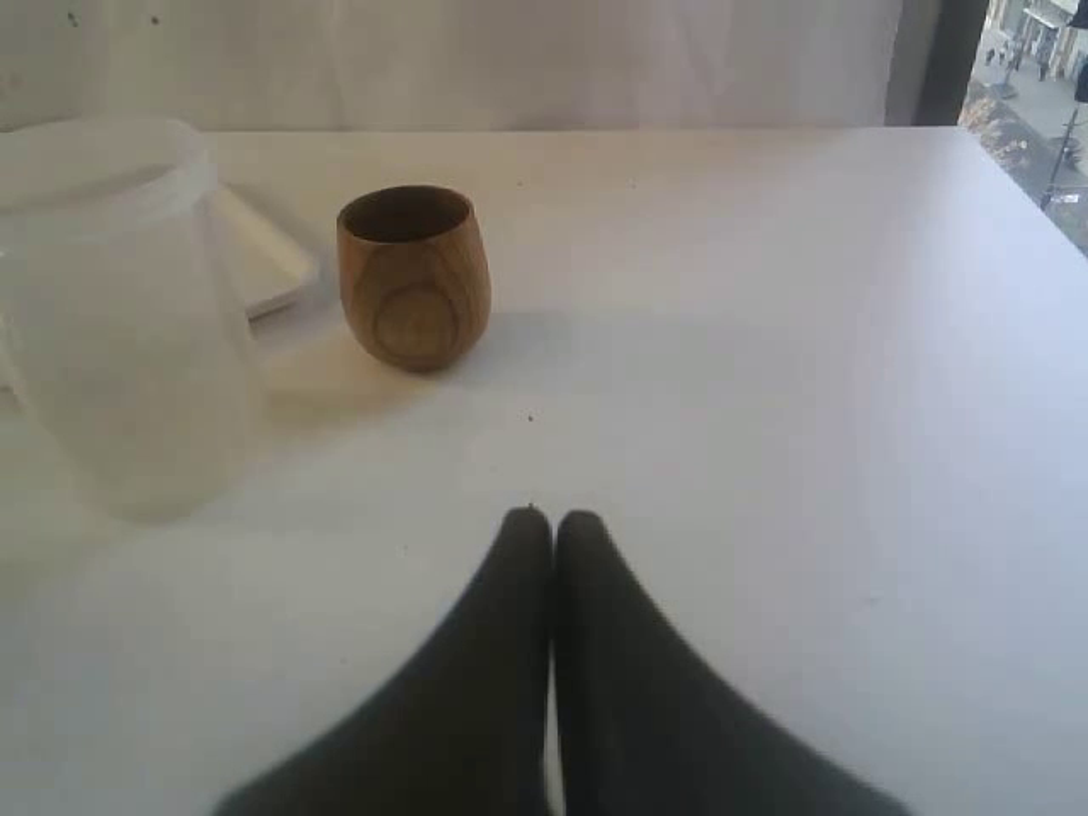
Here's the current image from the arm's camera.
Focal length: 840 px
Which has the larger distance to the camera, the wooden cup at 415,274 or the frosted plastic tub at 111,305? The wooden cup.
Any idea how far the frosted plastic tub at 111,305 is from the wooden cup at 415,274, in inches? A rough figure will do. 6 in.
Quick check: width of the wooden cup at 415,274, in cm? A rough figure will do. 8 cm.
